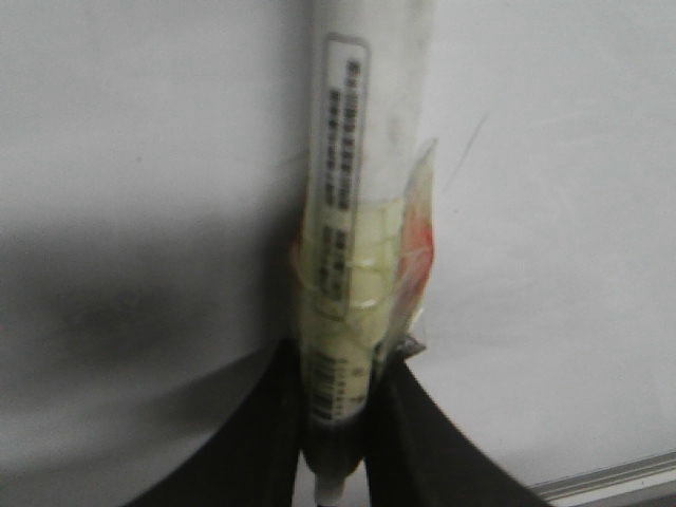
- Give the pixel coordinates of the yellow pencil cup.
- yellow pencil cup not visible
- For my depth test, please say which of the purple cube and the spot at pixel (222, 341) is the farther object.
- not found
- What depth does the camera see the spot at pixel (639, 270) at?
- 12.2 cm
- Is a white marker in the frame? Yes or no?
- yes
